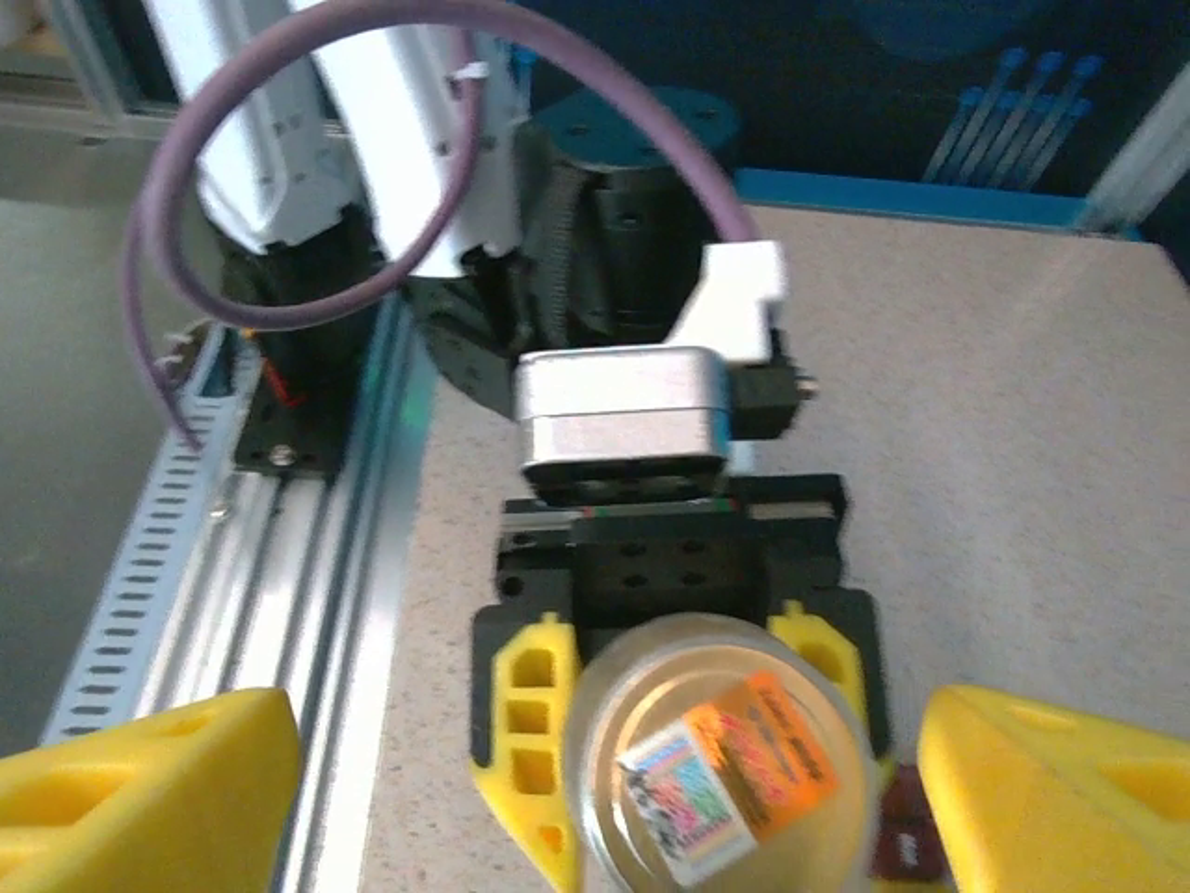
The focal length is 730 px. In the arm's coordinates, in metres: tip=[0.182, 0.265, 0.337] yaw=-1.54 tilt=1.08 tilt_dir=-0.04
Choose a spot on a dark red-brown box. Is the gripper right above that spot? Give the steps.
Dark red-brown box: at (904, 832)
Going straight down, the gripper lands at: (594, 754)
Offset right in the picture: about 0.195 m
Offset up in the picture: about 0.030 m, ignoring height (the point only appears below the landing spot because of the viewpoint)
Picture right, in the arm's axes = (cos(yaw), sin(yaw)) = (cos(-1.54), sin(-1.54)) = (0.031, -1.000)
Picture up, in the arm's axes = (-sin(yaw), cos(yaw)) = (1.000, 0.031)
Move = offset right * picture right + offset up * picture up = 0.195 * (0.031, -1.000) + 0.030 * (1.000, 0.031) = (0.036, -0.194) m
Goal = tip + move = (0.182, 0.265) + (0.036, -0.194) = (0.218, 0.071) m
Length of the move = sqrt(0.036^2 + (-0.194)^2) = 0.197 m
Lined up (within 0.02 m)? 0.197 >= 0.02, so no
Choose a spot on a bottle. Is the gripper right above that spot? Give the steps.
Bottle: at (714, 763)
Going straight down, the gripper lands at: (594, 754)
Offset right in the picture: about 0.016 m
Offset up in the picture: about -0.002 m
Picture right, in the arm's axes = (cos(yaw), sin(yaw)) = (cos(-1.54), sin(-1.54)) = (0.031, -1.000)
Picture up, in the arm's axes = (-sin(yaw), cos(yaw)) = (1.000, 0.031)
Move = offset right * picture right + offset up * picture up = 0.016 * (0.031, -1.000) + (-0.002) * (1.000, 0.031) = (-0.002, -0.016) m
Goal = tip + move = (0.182, 0.265) + (-0.002, -0.016) = (0.180, 0.249) m
Length of the move = sqrt((-0.002)^2 + (-0.016)^2) = 0.016 m
Lined up (within 0.02 m)? 0.016 < 0.02, so yes
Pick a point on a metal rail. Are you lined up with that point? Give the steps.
Metal rail: at (279, 560)
Going straight down, the gripper lands at: (594, 754)
Offset right in the picture: about -0.159 m
Offset up in the picture: about 0.182 m
Picture right, in the arm's axes = (cos(yaw), sin(yaw)) = (cos(-1.54), sin(-1.54)) = (0.031, -1.000)
Picture up, in the arm's axes = (-sin(yaw), cos(yaw)) = (1.000, 0.031)
Move = offset right * picture right + offset up * picture up = -0.159 * (0.031, -1.000) + 0.182 * (1.000, 0.031) = (0.177, 0.165) m
Goal = tip + move = (0.182, 0.265) + (0.177, 0.165) = (0.359, 0.430) m
Length of the move = sqrt(0.177^2 + 0.165^2) = 0.242 m
Lined up (within 0.02 m)? 0.242 >= 0.02, so no
